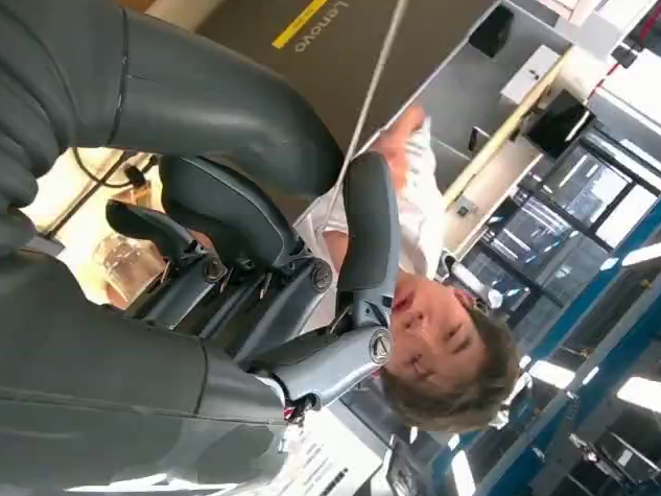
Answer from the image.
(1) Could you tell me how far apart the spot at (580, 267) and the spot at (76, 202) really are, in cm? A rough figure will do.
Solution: 585 cm
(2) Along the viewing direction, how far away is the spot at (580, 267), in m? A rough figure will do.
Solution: 5.32 m
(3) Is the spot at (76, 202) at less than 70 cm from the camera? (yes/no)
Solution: Yes
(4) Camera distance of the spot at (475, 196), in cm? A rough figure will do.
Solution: 290 cm
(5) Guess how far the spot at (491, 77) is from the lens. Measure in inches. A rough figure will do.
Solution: 102 in
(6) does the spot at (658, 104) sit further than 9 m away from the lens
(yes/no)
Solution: No
